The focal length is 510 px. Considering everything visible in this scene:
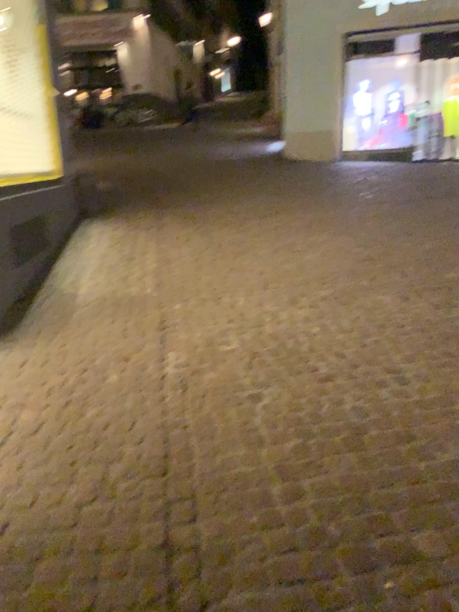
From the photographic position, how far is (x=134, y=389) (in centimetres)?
247

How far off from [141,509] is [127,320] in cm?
162

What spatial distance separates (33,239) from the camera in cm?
373

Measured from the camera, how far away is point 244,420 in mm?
2221

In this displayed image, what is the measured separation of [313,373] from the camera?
101 inches

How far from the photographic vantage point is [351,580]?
1470mm

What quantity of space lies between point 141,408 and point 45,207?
7.83ft

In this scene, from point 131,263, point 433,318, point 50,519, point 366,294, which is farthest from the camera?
point 131,263

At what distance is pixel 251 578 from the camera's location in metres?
1.48

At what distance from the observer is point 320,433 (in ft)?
6.95

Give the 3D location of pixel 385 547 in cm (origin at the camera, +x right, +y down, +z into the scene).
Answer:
(49, 78, 158)

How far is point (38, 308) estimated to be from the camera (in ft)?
11.0

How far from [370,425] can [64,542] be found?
50.2 inches

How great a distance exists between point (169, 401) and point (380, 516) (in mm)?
1066

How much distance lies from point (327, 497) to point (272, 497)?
0.19m

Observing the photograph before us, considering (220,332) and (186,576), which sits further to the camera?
(220,332)

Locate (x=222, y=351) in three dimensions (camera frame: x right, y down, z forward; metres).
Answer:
(-0.03, 0.29, 2.83)

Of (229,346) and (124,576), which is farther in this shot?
(229,346)

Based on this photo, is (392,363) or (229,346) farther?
(229,346)

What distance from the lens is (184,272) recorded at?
402 cm

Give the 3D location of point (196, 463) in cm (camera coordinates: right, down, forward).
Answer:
(-13, 64, 198)

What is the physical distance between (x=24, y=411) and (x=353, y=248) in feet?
10.4

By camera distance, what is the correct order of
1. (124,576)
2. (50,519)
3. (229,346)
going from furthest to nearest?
(229,346) > (50,519) > (124,576)
